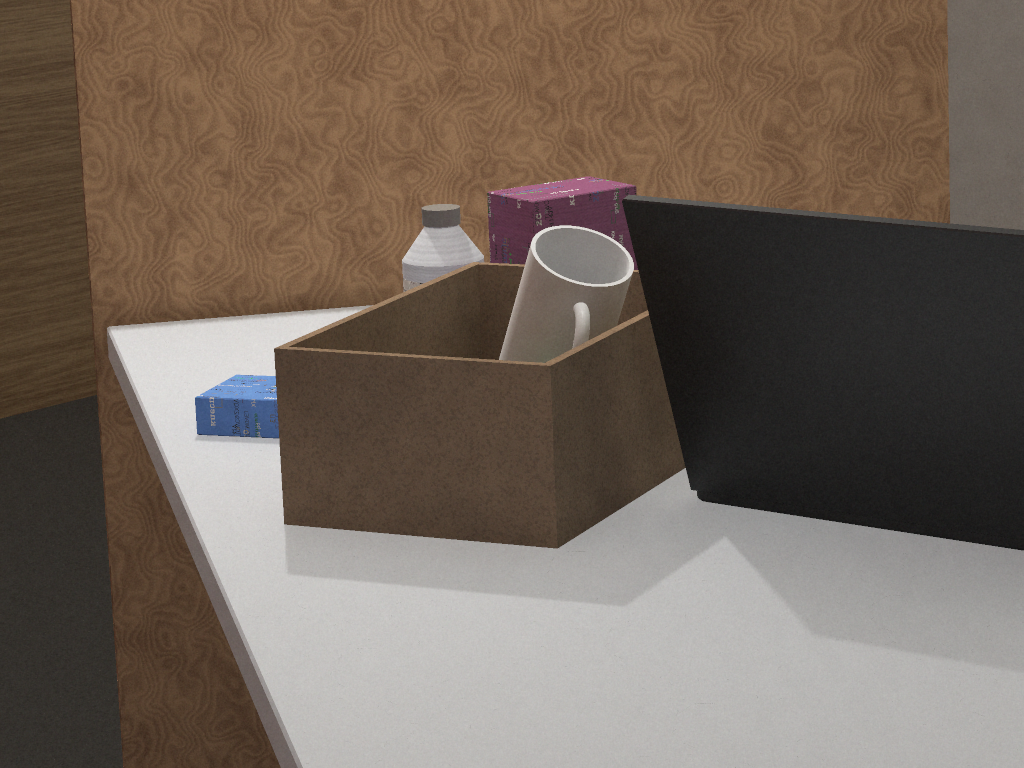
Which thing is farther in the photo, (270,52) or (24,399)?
(24,399)

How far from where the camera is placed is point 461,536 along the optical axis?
87.75 inches

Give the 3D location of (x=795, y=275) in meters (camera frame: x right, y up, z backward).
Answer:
(0.177, 0.068, -2.147)

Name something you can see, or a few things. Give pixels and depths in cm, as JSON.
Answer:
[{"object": "mug", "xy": [566, 293], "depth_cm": 233.6}]

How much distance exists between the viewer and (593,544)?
7.239 ft

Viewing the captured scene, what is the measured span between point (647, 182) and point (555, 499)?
86.8 cm

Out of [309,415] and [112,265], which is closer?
[309,415]

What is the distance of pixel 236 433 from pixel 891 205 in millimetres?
788

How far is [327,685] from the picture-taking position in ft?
6.375

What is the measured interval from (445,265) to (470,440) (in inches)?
18.26

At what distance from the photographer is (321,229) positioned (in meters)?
2.970

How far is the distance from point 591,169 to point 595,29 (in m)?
0.123

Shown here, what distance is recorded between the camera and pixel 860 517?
2.220m

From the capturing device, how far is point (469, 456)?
2213mm

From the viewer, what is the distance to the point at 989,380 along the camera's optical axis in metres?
2.097

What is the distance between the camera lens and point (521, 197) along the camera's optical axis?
8.309 feet

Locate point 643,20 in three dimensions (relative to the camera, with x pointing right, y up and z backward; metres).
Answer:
(0.114, 0.316, -2.987)

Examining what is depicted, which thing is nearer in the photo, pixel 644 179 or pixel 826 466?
pixel 826 466
